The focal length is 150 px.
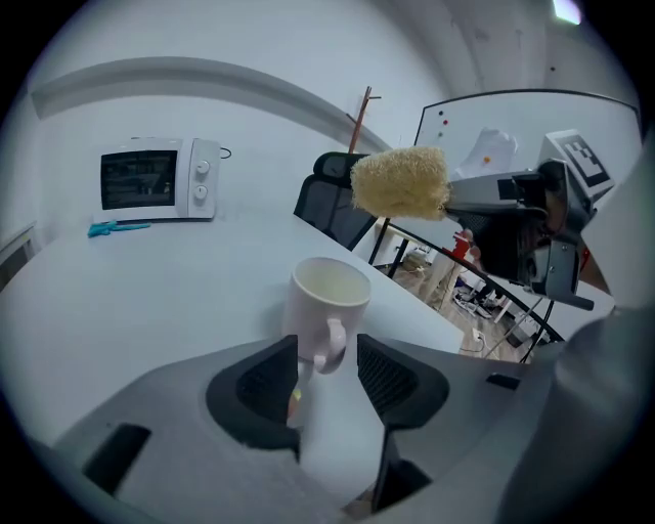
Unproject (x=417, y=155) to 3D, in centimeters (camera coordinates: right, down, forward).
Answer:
(7.2, -8.5, 9.9)

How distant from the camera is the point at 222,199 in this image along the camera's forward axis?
75.2 centimetres

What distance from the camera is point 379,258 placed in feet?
6.96

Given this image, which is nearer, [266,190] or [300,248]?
[300,248]

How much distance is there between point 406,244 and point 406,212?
5.606 feet

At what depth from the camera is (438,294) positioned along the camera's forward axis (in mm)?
1403

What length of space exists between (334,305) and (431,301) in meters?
1.81

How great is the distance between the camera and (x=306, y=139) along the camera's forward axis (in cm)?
85.6

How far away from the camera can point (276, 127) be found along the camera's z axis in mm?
724

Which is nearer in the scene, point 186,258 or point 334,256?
point 186,258

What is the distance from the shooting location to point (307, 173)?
97.9 centimetres

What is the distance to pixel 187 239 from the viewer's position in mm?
305

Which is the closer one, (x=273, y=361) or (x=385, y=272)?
(x=273, y=361)

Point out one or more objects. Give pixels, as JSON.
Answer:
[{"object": "handle", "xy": [335, 344]}]

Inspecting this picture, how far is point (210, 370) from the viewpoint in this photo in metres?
0.04

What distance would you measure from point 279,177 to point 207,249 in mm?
776

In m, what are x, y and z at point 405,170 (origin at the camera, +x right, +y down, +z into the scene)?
(0.064, -0.073, 0.107)

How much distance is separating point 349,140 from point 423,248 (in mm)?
2376
